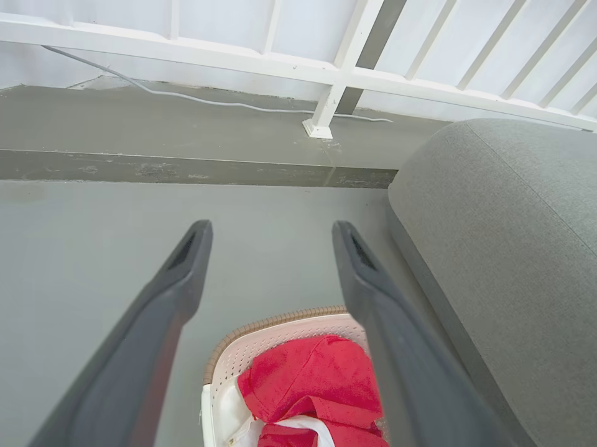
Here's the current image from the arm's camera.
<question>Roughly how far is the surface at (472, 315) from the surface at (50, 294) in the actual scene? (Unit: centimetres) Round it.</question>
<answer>Approximately 66 cm</answer>
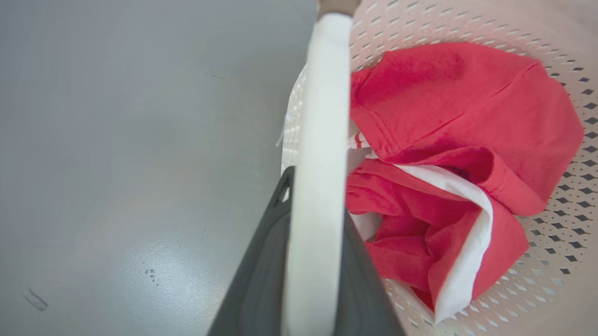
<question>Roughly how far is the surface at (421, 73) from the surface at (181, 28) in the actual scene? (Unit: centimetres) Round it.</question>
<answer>Approximately 18 cm</answer>
